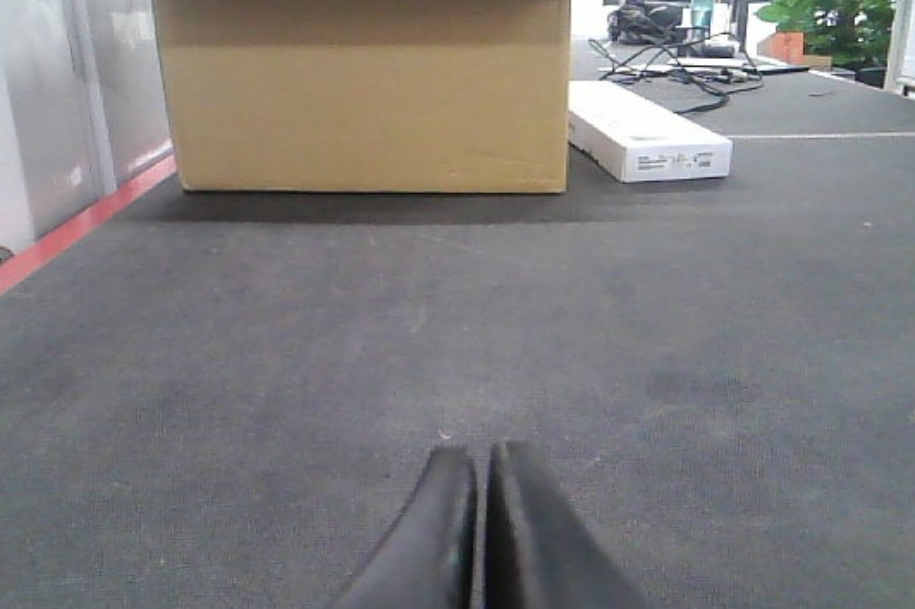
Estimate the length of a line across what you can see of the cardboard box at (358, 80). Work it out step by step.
Real size ≈ 44.6 cm
Opposite edges: (164, 80), (566, 80)
Size in the image = 566 - 164 = 402 px
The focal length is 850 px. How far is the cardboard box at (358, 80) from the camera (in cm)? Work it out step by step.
Distance from the camera = focal length * real size / size in the image = 850 * 44.6 / 402 = 94.3 cm
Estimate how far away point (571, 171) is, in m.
1.111
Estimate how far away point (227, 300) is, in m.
0.691
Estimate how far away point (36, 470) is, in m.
0.459
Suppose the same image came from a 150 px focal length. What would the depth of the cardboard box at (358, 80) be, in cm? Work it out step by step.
Distance from the camera = focal length * real size / size in the image = 150 * 44.6 / 402 = 16.6 cm
